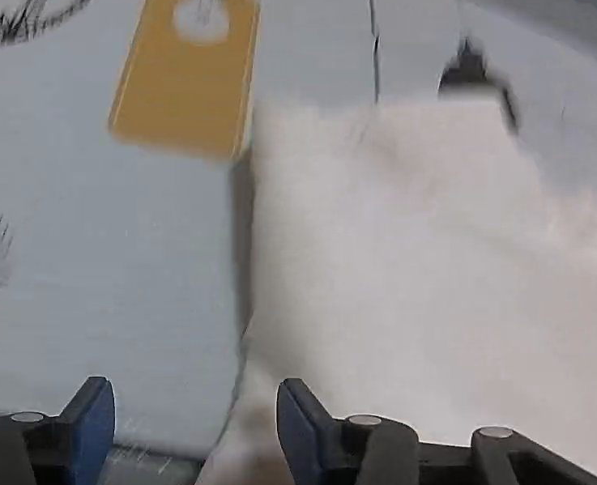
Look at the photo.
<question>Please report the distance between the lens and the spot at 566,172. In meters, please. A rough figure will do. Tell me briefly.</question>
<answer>The distance between the lens and the spot at 566,172 is 0.35 metres.</answer>
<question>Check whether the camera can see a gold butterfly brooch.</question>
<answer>no</answer>
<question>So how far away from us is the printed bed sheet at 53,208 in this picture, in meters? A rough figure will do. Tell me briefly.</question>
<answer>The distance between the lens and the printed bed sheet at 53,208 is 0.23 metres.</answer>
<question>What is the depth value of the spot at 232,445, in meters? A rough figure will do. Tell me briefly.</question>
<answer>The distance from the camera to the spot at 232,445 is 0.21 metres.</answer>
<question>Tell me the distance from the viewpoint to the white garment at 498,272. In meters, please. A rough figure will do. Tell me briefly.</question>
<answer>Measured from the camera, the white garment at 498,272 is 0.29 metres away.</answer>
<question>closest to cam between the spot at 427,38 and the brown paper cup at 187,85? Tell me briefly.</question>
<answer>There isn't a brown paper cup in this view.</answer>
